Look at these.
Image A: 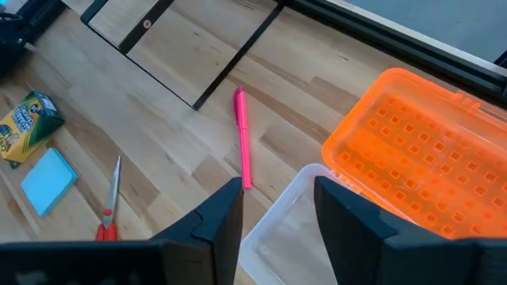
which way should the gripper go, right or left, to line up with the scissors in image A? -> Left
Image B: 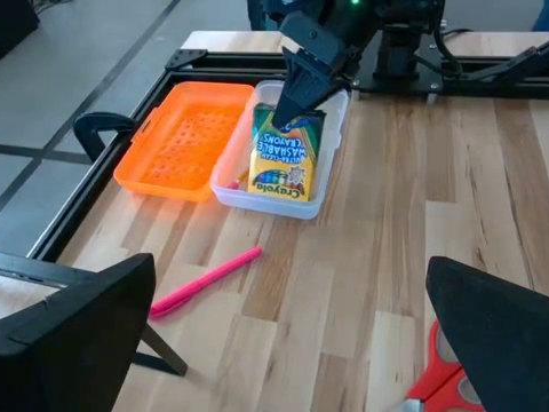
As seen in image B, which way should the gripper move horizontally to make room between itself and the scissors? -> Left
